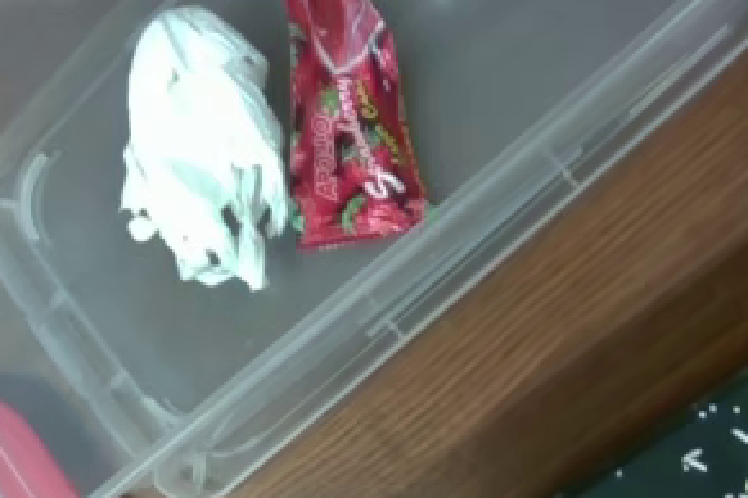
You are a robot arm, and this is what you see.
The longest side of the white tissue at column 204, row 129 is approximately 10.0 cm.
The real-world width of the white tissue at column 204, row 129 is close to 6.0 cm.
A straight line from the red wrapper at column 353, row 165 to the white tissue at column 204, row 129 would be 5.9 cm long.
